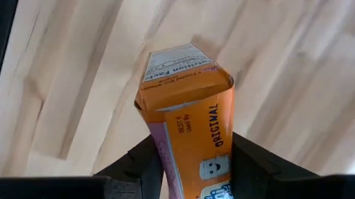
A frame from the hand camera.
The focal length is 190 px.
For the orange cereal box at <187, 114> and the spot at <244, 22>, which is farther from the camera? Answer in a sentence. Measured from the camera, the farther of the orange cereal box at <187, 114> and the spot at <244, 22> is the spot at <244, 22>.
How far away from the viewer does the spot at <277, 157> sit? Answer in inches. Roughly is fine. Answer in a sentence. The range from the camera to the spot at <277, 157> is 3 in.
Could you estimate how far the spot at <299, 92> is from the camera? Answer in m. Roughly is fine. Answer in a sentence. The spot at <299, 92> is at a depth of 0.28 m.
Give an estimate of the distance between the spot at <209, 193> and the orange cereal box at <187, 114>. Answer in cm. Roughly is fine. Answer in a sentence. The distance of the spot at <209, 193> from the orange cereal box at <187, 114> is about 4 cm.
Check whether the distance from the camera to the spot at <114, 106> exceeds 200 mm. Yes.
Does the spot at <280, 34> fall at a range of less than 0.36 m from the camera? Yes.
